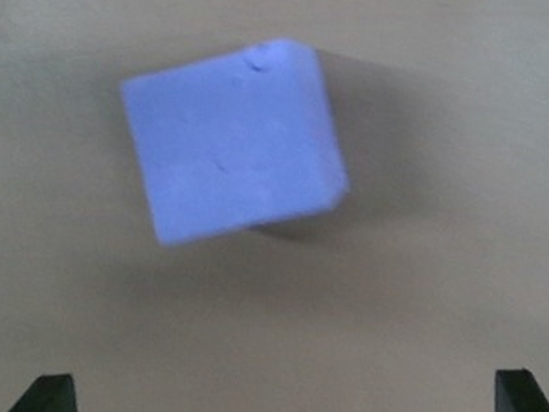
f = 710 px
In terms of distance from the camera, does point 340,43 exceed point 67,390? Write 1 for yes and 0 for no.

1

How far would I have to move to get from point 478,337 to point 340,43 in a straight line, in millimeters?

136 millimeters

How long would a straight line from point 215,105 to point 68,34 be, in millimeters?

My estimate is 107 millimeters.

For this image, is point 331,232 less than 600 millimeters away from the camera? Write 1 for yes and 0 for no.

1

Estimate the true distance between point 331,232 and point 169,267. Use millimeters.

Looks like 73 millimeters.

Is point 478,337 farther from the camera than point 215,105, or is it the other way around?

Point 478,337 is more distant.

What distance separates point 68,34 from the camera, in millimeters?

Somewhere near 314 millimeters.

